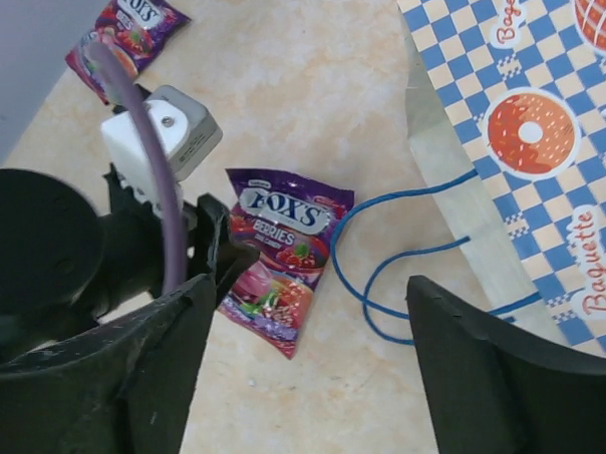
Q: lateral offset of the point at (522, 133) from the gripper fingers in centimeters?
A: right 11.5 cm
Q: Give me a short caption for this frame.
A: Gripper above a candy wrapper
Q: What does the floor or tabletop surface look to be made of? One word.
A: Stone
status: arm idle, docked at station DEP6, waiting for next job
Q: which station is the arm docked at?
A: Station DEP6
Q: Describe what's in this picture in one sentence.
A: A dark gripper hangs over a beige surface with a purple and red Fox's Berries packet, a similar packet at the top left, some blue cord, and a blue-and-white checkered item with red circles on the right.
